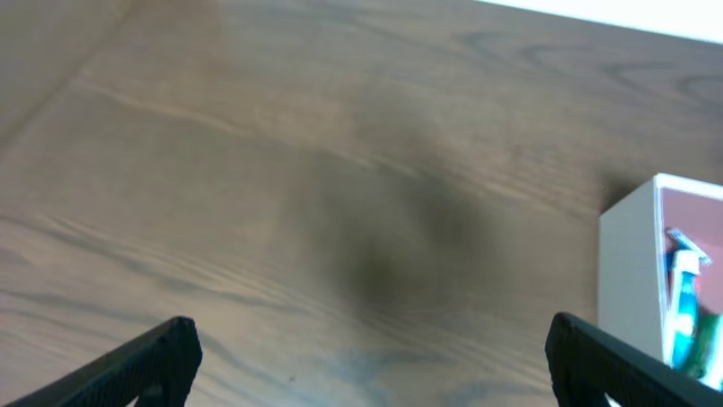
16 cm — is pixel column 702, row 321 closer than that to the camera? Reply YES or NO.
NO
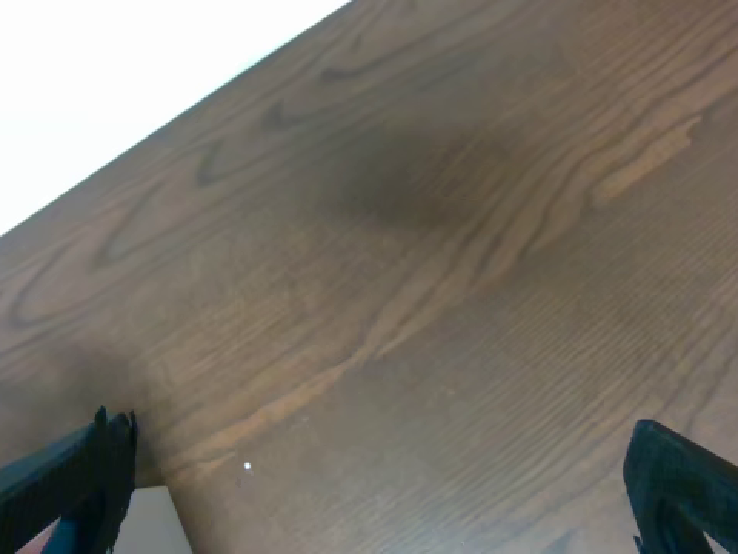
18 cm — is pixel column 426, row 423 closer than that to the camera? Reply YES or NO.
NO
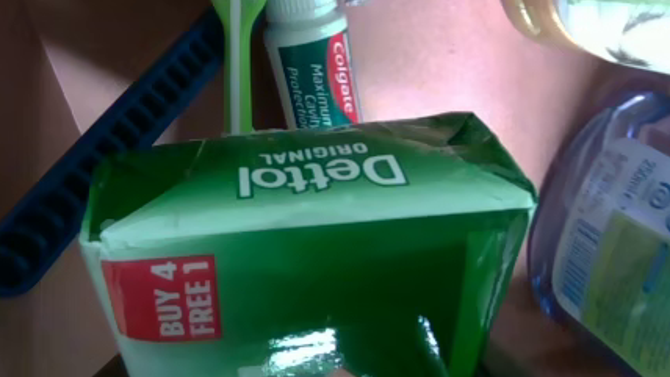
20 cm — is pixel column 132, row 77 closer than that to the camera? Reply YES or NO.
YES
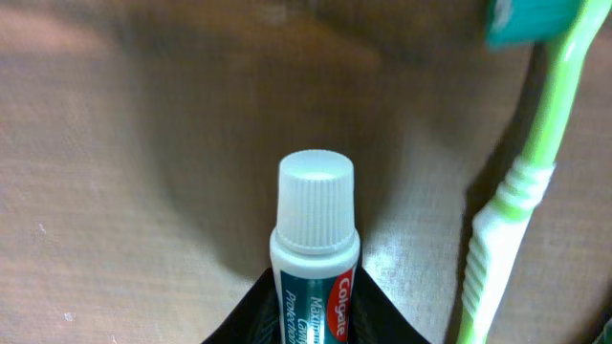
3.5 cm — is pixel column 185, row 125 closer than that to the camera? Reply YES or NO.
NO
